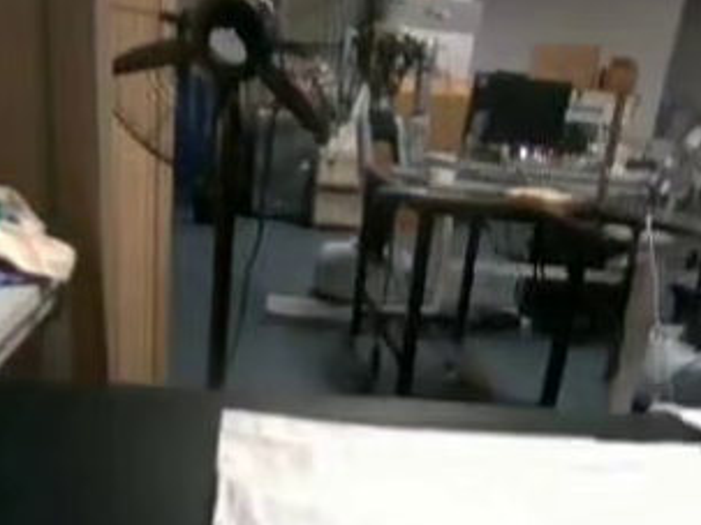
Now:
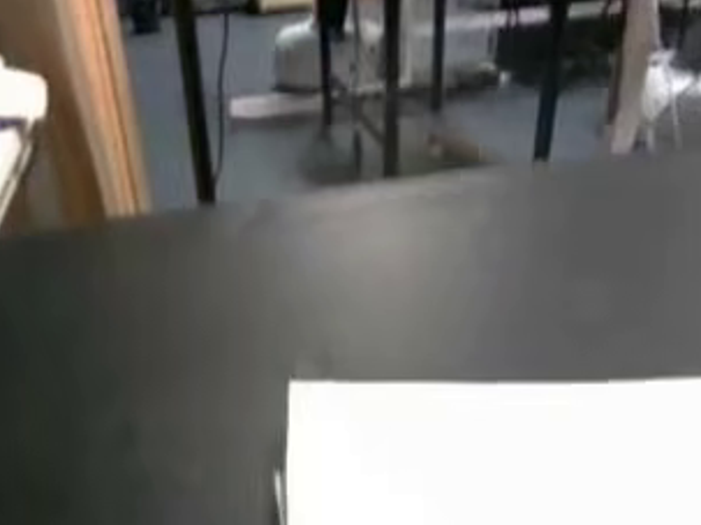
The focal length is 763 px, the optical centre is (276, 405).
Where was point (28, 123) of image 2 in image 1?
[53, 283]
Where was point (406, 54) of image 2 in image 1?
[436, 285]
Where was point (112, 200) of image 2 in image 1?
[121, 366]
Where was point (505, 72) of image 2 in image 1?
[526, 319]
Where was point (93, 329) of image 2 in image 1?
[34, 482]
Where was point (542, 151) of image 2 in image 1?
[549, 397]
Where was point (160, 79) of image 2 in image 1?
[207, 267]
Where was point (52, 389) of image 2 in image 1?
out of view
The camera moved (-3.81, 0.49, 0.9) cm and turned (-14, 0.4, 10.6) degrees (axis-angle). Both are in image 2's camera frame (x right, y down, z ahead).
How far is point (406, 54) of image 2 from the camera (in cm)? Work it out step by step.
Match in image 1: (436, 285)
Lens distortion: small
Corrected for the turn = (436, 285) rotated by (14, -0.4, -10.6) degrees = (398, 53)
Shift in x = 398 - 406 = -8 px, too small to triangulate
Depth: about 351.2 cm
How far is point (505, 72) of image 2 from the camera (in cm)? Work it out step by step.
Match in image 1: (526, 319)
Lens distortion: small
Corrected for the turn = (526, 319) rotated by (14, -0.4, -10.6) degrees = (498, 74)
Shift in x = 498 - 505 = -7 px, too small to triangulate
Depth: about 358.3 cm
